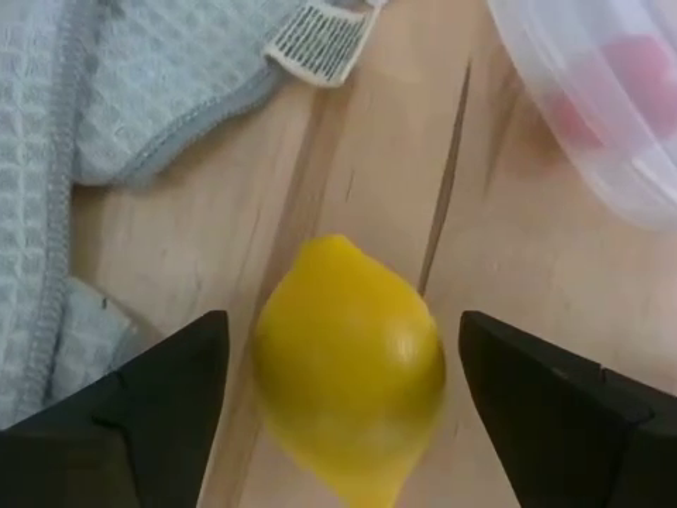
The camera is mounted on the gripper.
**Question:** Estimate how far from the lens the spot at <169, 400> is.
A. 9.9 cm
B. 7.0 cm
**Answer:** B

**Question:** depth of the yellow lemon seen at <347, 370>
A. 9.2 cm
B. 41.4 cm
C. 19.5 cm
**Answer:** A

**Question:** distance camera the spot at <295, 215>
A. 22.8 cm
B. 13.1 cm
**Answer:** B

